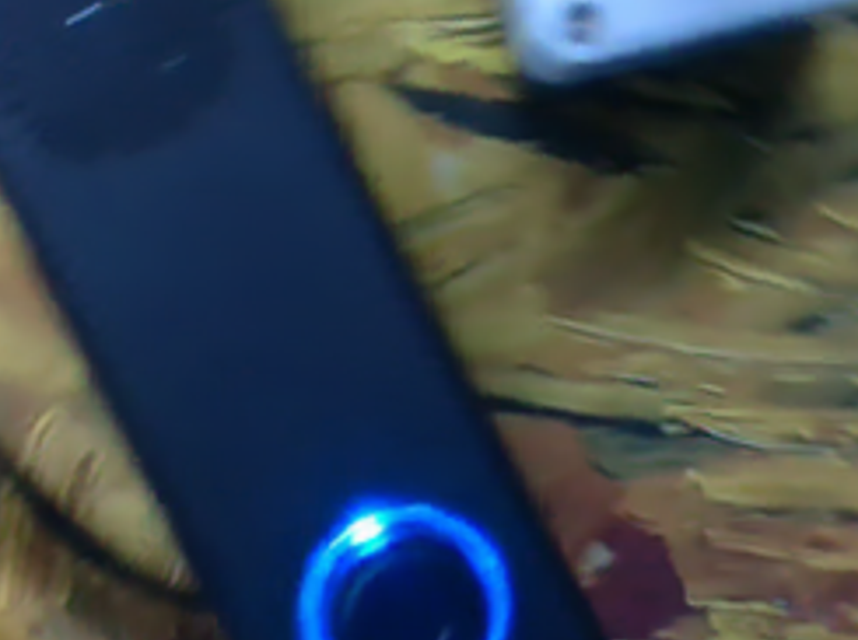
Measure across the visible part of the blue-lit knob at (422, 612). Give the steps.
True span ≈ 3.6 cm
Edge pixels: (299, 612), (509, 612)
Span in the image = 509 - 299 = 210 px
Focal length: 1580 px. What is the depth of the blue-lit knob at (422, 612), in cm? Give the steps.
Depth = focal length * true span / span in the image = 1580 * 3.6 / 210 = 27.1 cm
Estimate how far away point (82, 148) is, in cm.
27.0
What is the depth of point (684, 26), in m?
0.268
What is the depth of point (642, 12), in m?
0.267
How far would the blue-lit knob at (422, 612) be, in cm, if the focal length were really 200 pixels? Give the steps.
Depth = focal length * true span / span in the image = 200 * 3.6 / 210 = 3.4 cm
